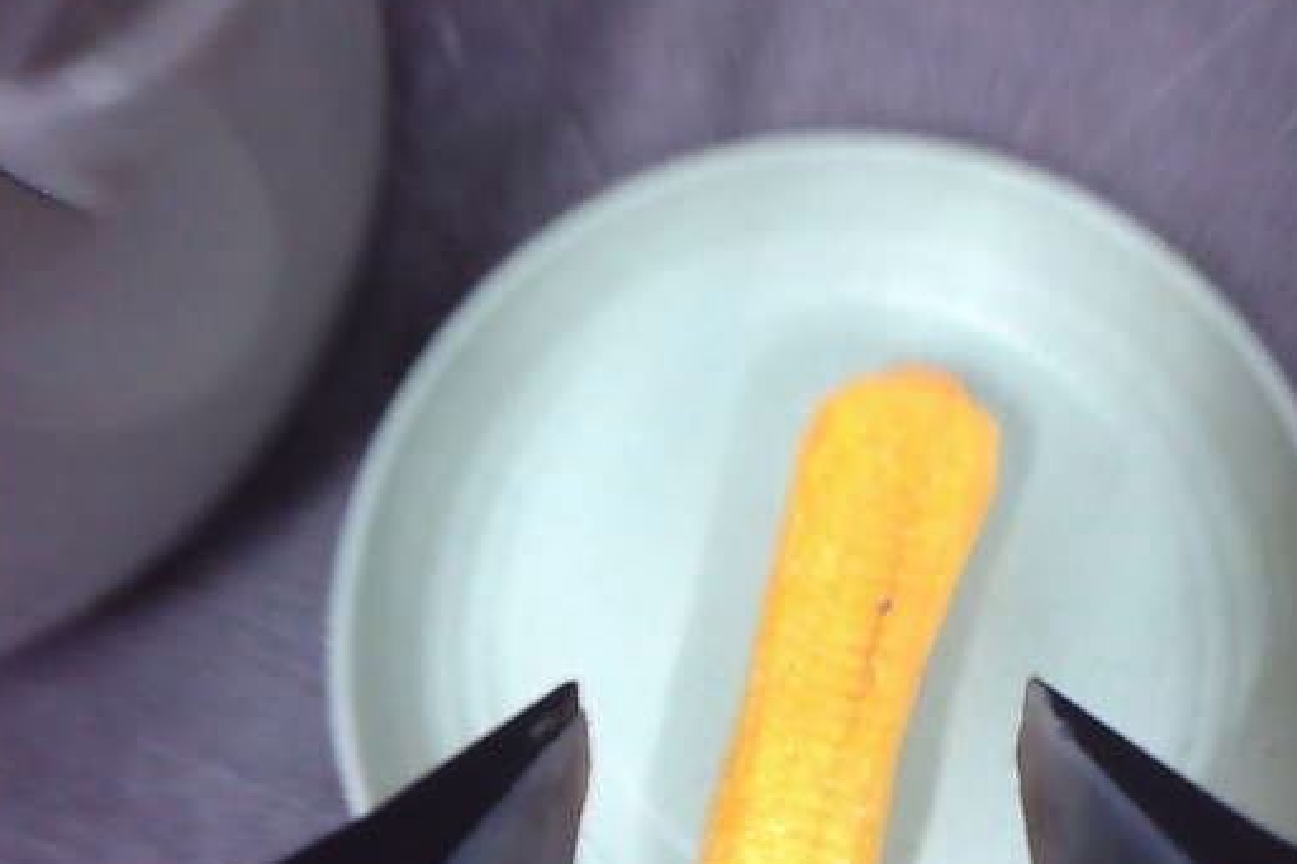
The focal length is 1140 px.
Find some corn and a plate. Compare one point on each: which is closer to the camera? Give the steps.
Corn: pixel (900, 449), depth ~ 21.5 cm
Plate: pixel (568, 505), depth ~ 25.4 cm
Compare the depths: 21.5 < 25.4
Closer: corn
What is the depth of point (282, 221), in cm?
20.9
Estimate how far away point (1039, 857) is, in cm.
12.1
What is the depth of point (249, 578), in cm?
26.3
